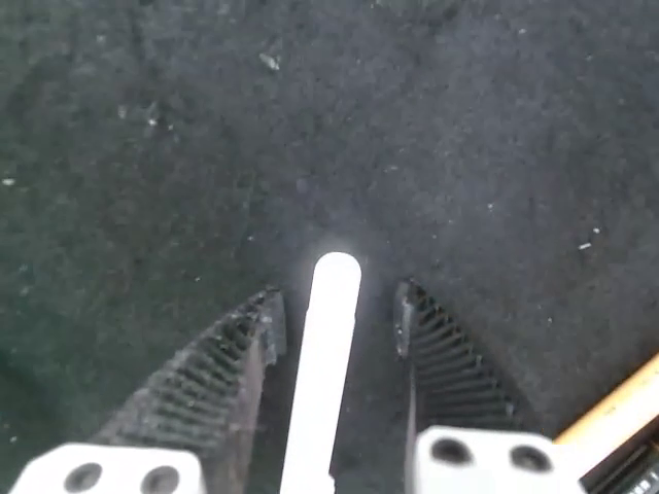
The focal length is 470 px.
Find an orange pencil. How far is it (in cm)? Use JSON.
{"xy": [608, 413], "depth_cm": 13.3}
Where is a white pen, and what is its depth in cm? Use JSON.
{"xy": [327, 351], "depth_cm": 12.7}
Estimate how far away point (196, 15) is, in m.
0.107
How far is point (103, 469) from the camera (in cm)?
7.3
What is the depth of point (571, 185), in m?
0.121
